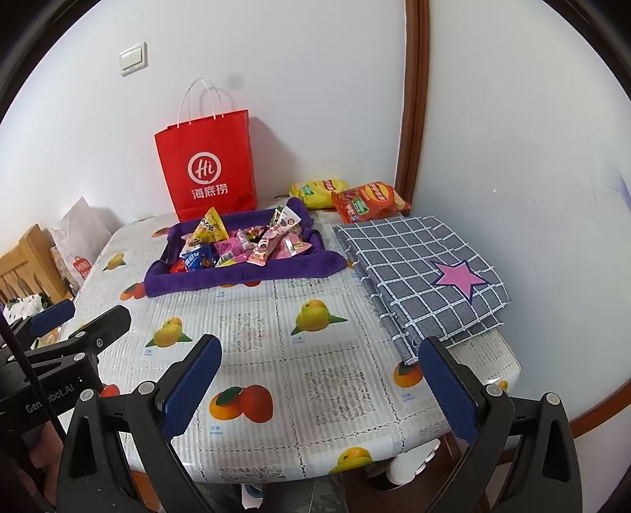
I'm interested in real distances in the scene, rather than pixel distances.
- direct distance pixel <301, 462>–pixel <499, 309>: 15.6in.
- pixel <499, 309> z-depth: 13.6in.
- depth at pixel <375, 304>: 14.9in.
